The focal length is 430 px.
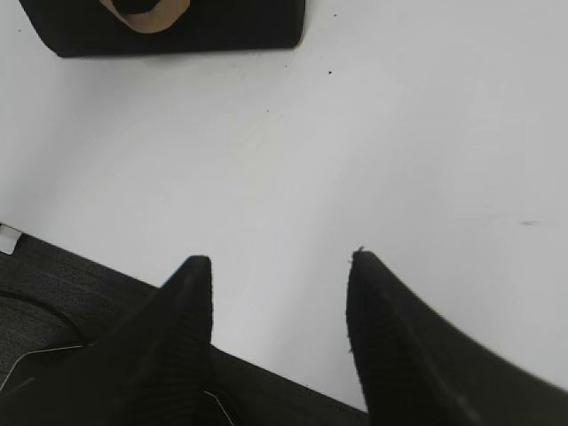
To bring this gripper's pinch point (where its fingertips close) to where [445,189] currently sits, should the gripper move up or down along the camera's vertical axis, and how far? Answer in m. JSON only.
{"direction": "up", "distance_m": 0.032}

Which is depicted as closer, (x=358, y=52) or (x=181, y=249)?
(x=181, y=249)

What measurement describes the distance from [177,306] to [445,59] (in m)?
0.393

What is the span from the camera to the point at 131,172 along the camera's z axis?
378 mm

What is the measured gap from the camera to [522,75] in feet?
1.309

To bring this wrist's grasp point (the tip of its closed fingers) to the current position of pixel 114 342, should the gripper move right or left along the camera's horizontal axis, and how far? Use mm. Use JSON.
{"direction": "left", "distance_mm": 29}

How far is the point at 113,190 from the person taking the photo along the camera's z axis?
1.224ft

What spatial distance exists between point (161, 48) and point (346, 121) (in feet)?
0.614

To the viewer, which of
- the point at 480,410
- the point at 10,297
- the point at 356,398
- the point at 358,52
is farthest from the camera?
the point at 10,297

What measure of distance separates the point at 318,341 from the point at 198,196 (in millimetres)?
152

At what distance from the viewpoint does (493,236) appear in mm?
347

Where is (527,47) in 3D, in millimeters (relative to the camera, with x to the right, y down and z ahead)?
(225, -139, 410)

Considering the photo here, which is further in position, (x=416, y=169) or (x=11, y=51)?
(x=11, y=51)

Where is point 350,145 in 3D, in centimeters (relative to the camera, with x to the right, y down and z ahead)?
(5.6, -4.4, 38.0)

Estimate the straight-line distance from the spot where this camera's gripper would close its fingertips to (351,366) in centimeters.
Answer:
22.2

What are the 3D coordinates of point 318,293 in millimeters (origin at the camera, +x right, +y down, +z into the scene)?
(25, 74, 335)

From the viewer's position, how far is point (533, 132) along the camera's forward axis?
1.240ft

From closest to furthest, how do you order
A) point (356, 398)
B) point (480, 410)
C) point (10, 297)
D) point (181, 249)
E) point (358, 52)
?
point (480, 410) < point (356, 398) < point (181, 249) < point (358, 52) < point (10, 297)

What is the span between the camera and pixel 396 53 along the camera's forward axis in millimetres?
413

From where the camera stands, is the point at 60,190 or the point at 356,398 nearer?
the point at 356,398

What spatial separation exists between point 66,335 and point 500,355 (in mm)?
1055

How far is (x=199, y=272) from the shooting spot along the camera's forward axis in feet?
0.341

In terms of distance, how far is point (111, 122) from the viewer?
0.398 metres

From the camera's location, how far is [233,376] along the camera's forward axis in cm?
104.9

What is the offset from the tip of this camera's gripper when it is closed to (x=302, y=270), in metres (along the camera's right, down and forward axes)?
(0.014, 0.032, 0.221)

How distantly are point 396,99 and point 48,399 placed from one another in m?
0.378

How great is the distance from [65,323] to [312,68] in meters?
0.986
